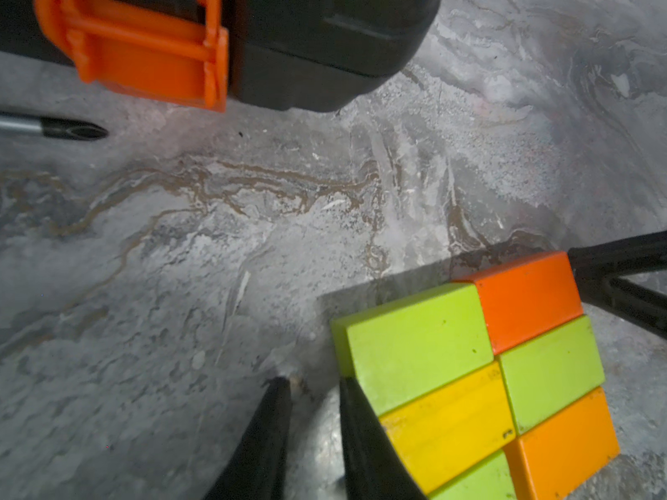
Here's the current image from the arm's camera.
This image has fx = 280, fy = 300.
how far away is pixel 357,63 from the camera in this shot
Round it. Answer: 8 centimeters.
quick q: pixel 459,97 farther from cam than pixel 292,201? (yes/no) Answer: Yes.
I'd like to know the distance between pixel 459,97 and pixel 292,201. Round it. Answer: 10 centimeters.
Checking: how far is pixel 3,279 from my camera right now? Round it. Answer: 7 centimeters.
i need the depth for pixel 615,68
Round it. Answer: 20 centimeters.
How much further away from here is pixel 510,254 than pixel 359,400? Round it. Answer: 6 centimeters.
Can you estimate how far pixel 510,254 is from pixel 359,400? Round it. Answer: 11 centimeters.
